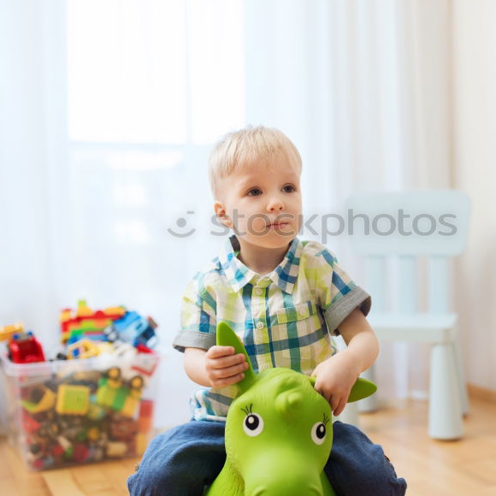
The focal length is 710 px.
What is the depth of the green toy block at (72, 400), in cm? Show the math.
Edges: (56, 400), (90, 400)
Actual span ~ 7.5 cm
Apparent span = 90 - 56 = 34 px
Depth = focal length * actual span / apparent span = 710 * 7.5 / 34 = 156.6 cm
